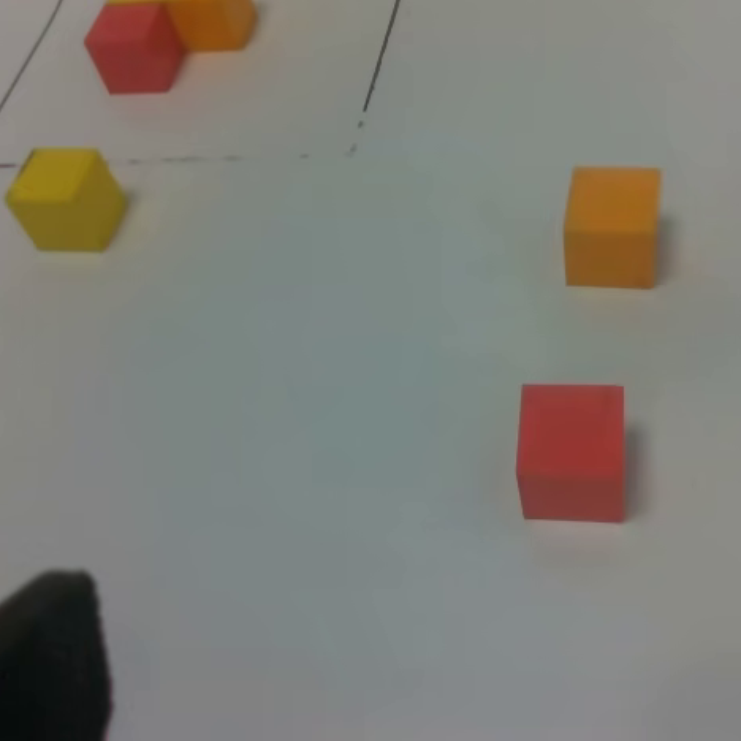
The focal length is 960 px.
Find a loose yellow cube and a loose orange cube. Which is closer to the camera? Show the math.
Loose yellow cube: at (65, 198), depth ≈ 49.9 cm
Loose orange cube: at (613, 225), depth ≈ 42.9 cm
Depths: 42.9 < 49.9
Closer to the camera: loose orange cube
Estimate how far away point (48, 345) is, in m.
0.49
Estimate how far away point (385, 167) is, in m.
0.54
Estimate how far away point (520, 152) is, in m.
0.53
